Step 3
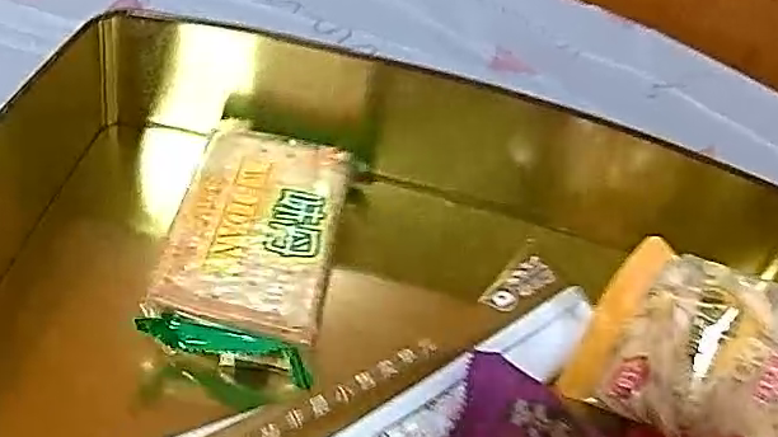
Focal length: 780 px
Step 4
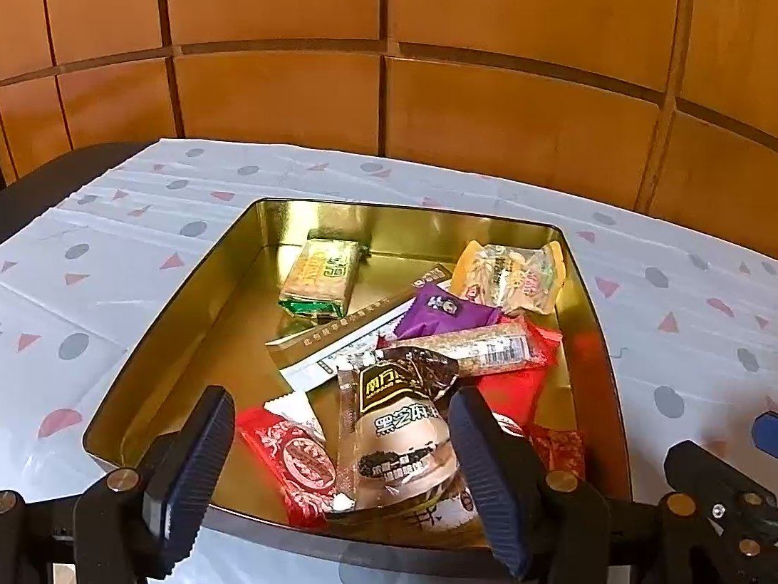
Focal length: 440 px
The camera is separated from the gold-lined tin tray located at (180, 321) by 28.7 centimeters.
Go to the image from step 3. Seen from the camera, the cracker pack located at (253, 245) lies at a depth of 22.6 centimeters.
